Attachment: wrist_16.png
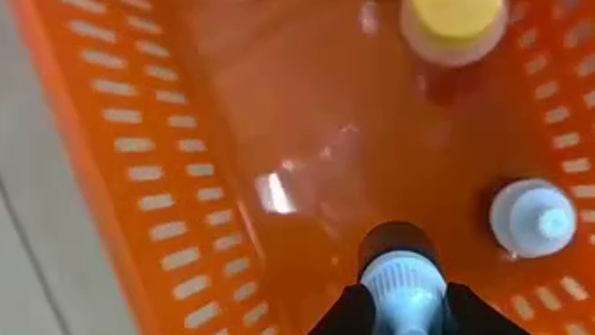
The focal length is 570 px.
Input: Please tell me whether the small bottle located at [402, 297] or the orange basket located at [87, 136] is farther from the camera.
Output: The orange basket
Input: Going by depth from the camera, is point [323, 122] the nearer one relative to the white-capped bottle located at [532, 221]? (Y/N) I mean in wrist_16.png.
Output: N
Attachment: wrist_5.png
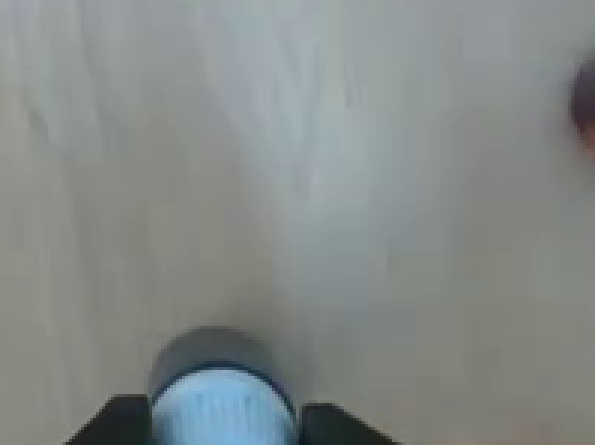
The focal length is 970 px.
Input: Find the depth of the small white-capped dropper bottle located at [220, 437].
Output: 94 mm
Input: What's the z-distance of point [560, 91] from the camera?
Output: 146 mm
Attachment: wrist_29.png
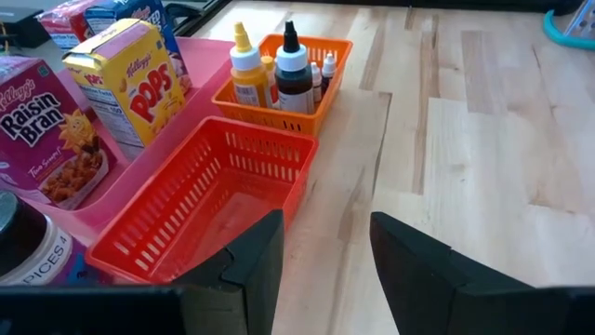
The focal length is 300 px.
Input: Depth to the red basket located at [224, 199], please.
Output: 286 mm
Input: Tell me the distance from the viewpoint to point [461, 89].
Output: 377 mm
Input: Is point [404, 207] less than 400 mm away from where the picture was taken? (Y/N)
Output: Y
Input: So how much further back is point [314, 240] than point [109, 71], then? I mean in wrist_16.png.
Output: 27 mm
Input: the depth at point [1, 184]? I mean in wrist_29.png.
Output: 251 mm
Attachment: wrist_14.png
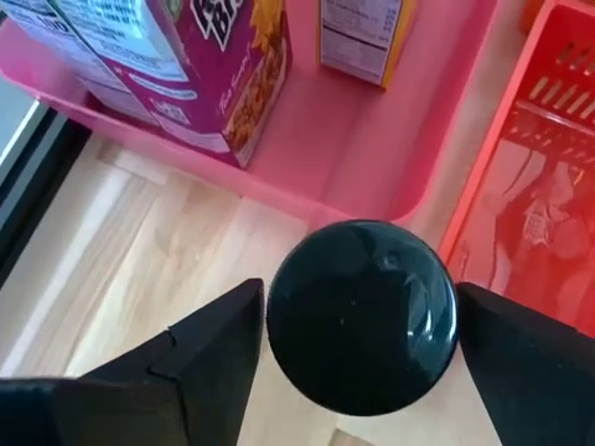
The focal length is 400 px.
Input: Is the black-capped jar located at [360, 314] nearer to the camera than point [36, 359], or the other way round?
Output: The black-capped jar located at [360, 314]
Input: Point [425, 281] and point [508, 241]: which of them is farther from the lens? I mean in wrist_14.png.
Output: Point [508, 241]
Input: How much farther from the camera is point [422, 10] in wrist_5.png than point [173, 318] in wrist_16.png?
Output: 21 mm
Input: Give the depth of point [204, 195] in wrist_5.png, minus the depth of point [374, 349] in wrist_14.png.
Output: 54 mm
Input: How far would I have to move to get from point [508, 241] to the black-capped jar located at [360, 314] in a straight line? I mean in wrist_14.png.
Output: 145 mm
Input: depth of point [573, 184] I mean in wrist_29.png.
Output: 272 mm
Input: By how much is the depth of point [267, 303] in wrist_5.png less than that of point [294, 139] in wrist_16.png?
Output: 29 mm
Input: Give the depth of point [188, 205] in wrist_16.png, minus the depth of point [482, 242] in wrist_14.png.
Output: -50 mm
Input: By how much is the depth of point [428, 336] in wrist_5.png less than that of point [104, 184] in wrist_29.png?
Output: 164 mm
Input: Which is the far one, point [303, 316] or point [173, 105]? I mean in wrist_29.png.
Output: Point [173, 105]
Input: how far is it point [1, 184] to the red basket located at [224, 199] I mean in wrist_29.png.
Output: 183 mm
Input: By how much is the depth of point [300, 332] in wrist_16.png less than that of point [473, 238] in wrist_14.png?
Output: 32 mm
